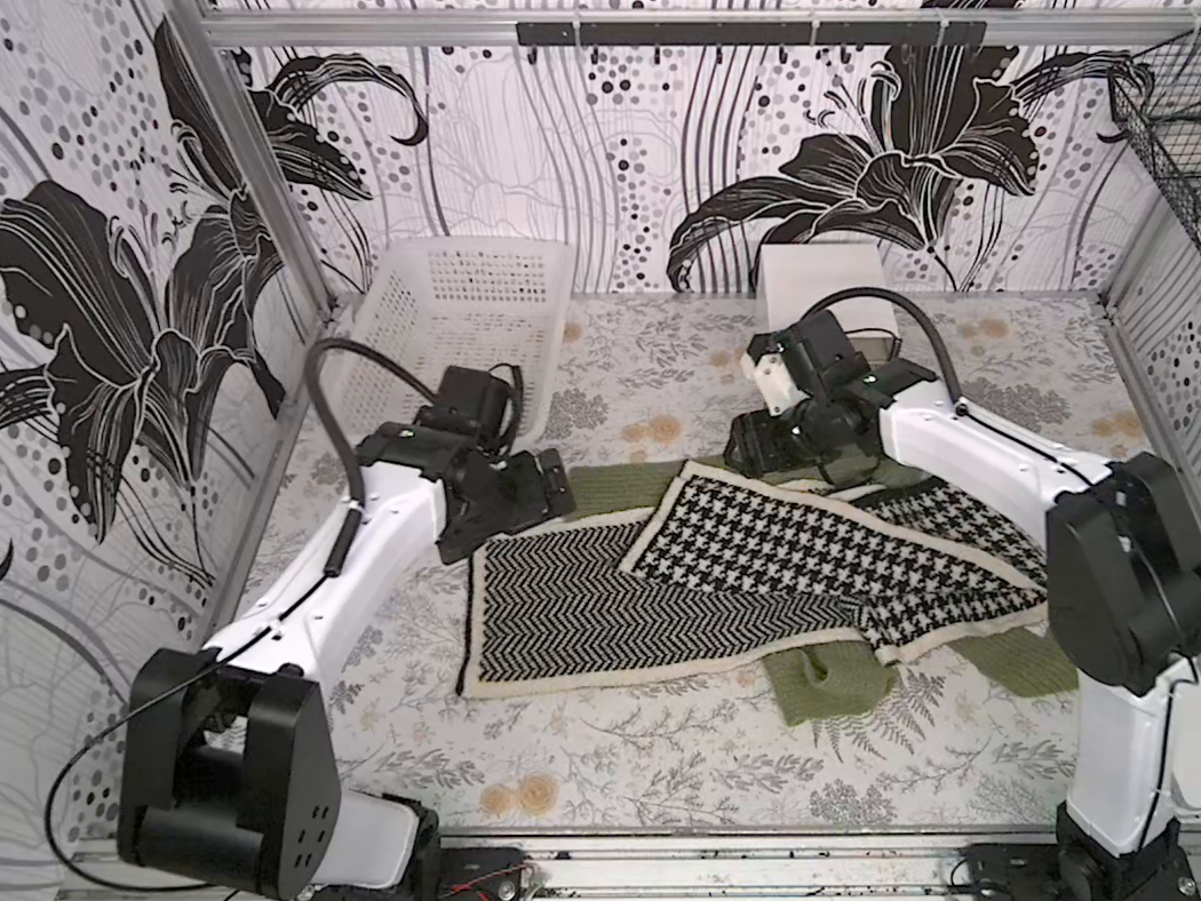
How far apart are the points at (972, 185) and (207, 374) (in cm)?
99.9
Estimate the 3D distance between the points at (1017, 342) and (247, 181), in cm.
105.5
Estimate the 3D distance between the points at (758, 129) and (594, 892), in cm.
86.4
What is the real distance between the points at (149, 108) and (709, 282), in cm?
72.8
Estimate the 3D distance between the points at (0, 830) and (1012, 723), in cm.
92.0
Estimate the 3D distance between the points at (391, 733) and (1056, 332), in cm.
99.5
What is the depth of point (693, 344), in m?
1.177
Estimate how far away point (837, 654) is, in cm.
86.3
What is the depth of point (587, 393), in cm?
112.6
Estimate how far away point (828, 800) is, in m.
0.806
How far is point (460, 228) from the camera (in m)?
1.178
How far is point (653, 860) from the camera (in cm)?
78.2
